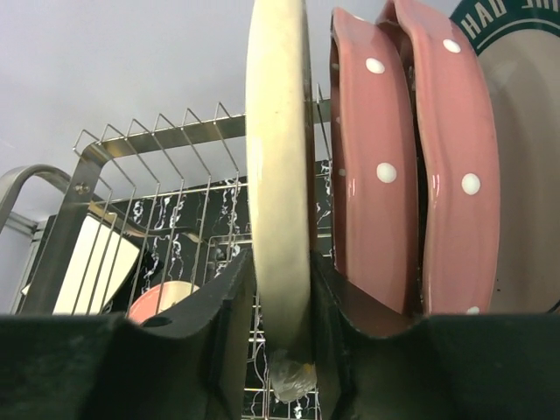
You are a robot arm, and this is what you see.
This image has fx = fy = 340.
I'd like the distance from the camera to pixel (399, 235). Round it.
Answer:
about 11 cm
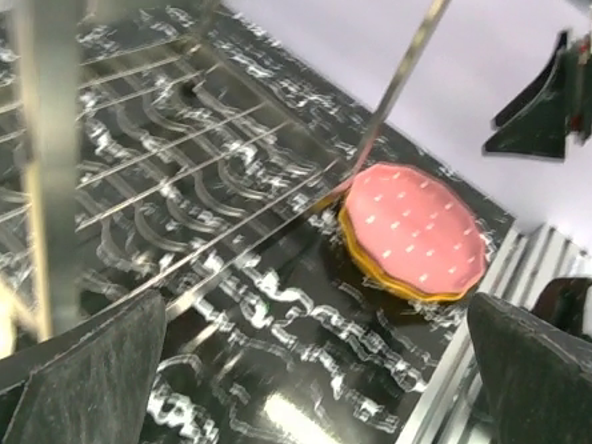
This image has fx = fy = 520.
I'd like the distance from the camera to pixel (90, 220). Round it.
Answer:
about 54 cm
